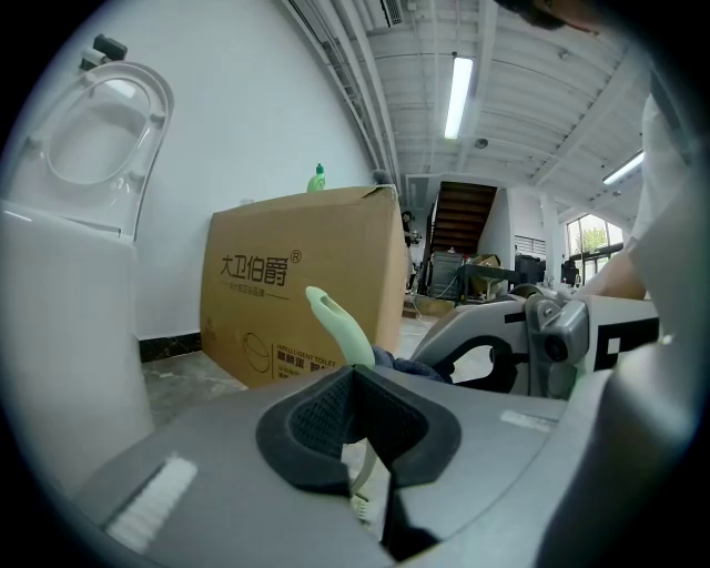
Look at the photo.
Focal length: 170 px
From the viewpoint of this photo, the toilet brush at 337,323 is 9.7 cm away.
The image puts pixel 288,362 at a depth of 41.2 cm.
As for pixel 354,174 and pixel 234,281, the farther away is pixel 354,174.
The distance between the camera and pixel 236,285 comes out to 48.9 cm.
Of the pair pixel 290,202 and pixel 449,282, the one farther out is pixel 449,282.
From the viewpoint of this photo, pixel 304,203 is 41.4 cm away.
